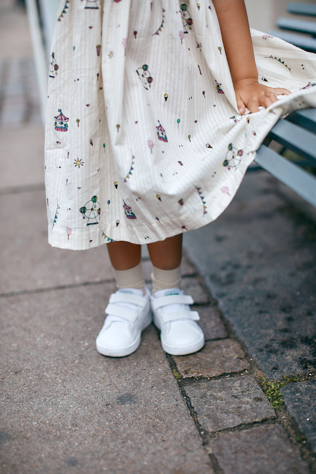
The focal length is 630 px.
How far away does the white ankle sock at pixel x=130, y=278 sit from the point where this was shot in cm? Answer in a sentence.
The distance between the camera and the white ankle sock at pixel x=130, y=278 comes out to 109 cm.

How far away does point x=11, y=355 sit from the point where this was shot in cm? Answer in a sentence.
The distance between the camera and point x=11, y=355 comes out to 105 cm.

How far away does the white sneaker at pixel x=124, y=322 sit from the point where this was shot in cm? Answer in a sentence.
The distance between the camera and the white sneaker at pixel x=124, y=322 comes out to 105 cm.

How far away does the stone paving slab at pixel x=228, y=403 sit from the point where this was shot in cm? Answer in a sentence.
The distance between the camera and the stone paving slab at pixel x=228, y=403 comes out to 93 cm.

How far away does point x=264, y=159 sit from the point where this was shot in cm? Answer in a sentence.
The distance between the camera and point x=264, y=159 comes out to 88 cm.

How far away does point x=147, y=382 sit from the point where this was shot in cm? Answer in a sentence.
The distance between the camera and point x=147, y=382 comes out to 98 cm.

